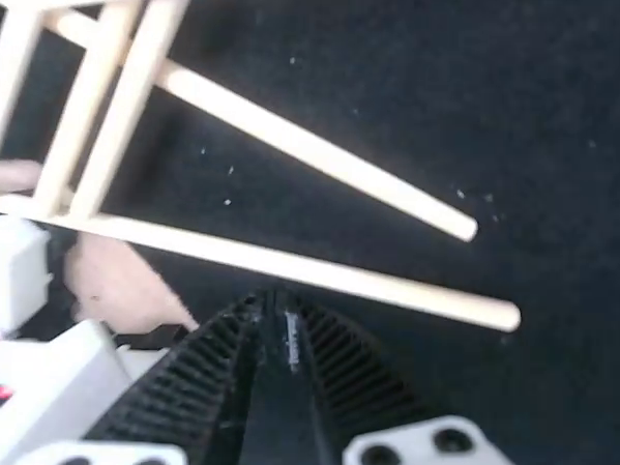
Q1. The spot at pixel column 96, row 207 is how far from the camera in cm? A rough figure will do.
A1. 14 centimetres

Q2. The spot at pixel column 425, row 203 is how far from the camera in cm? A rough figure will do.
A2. 12 centimetres

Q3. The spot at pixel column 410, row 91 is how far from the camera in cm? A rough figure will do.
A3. 11 centimetres

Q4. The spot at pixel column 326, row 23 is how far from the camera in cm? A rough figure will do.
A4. 10 centimetres

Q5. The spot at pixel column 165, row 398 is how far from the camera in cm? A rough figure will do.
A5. 9 centimetres

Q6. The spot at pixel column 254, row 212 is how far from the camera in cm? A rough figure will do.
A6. 13 centimetres

